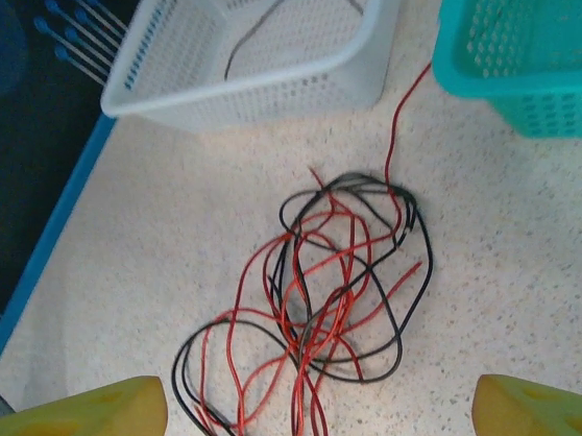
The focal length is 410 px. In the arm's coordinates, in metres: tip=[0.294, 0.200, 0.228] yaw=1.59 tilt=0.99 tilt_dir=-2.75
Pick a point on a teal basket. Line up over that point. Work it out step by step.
Teal basket: pixel (555, 57)
Where the gripper would land: (478, 419)
Error right in the image: about 0.103 m
Error up in the image: about 0.261 m
Image right, in the arm's axes = (cos(yaw), sin(yaw)) = (cos(1.59), sin(1.59)) = (-0.019, 1.000)
Image up, in the arm's axes = (-sin(yaw), cos(yaw)) = (-1.000, -0.019)
Move = error right * image right + error up * image up = 0.103 * (-0.019, 1.000) + 0.261 * (-1.000, -0.019) = (-0.263, 0.098) m
New position = tip + move = (0.294, 0.200) + (-0.263, 0.098) = (0.031, 0.298) m
Length of the move = sqrt((-0.263)^2 + 0.098^2) = 0.281 m
Lined up already (within 0.02 m)? 0.281 >= 0.02, so no
